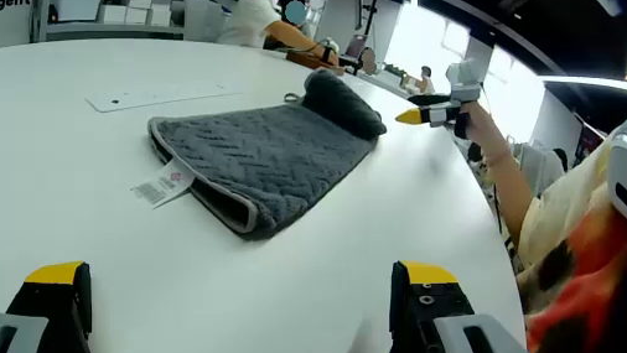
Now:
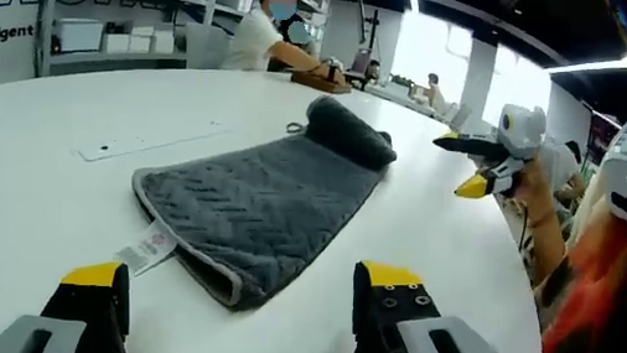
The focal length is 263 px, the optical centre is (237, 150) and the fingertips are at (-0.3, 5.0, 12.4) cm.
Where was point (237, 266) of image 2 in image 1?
[252, 197]
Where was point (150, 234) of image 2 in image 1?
[168, 172]
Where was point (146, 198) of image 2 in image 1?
[164, 141]
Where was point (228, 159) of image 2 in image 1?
[234, 116]
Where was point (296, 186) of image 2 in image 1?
[296, 143]
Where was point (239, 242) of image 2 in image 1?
[250, 181]
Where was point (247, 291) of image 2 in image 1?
[261, 219]
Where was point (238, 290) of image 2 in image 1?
[254, 217]
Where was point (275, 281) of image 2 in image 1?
[284, 215]
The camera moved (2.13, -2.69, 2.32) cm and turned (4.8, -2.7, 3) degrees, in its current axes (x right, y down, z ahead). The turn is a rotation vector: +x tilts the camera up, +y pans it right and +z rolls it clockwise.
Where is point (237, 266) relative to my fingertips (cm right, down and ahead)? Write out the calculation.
Same point in image 1: (252, 197)
Lens distortion: too large to triangulate
Estimated depth ≈ 16.3 cm
Right of the camera ≈ 0.0 cm
Down from the camera ≈ 7.7 cm
Offset = (right, down, depth) − fingertips = (0.0, 7.7, 16.3) − (-0.3, 5.0, 12.4) = (0.3, 2.7, 3.9) cm
Between the fingers? no
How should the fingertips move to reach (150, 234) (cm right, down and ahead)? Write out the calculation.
Same point in image 1: (168, 172)
Lens distortion: too large to triangulate
Estimated depth ≈ 19.0 cm
Right of the camera ≈ -6.8 cm
Down from the camera ≈ 6.6 cm
Offset = (right, down, depth) − fingertips = (-6.8, 6.6, 19.0) − (-0.3, 5.0, 12.4) = (-6.5, 1.6, 6.6) cm
Between the fingers? no
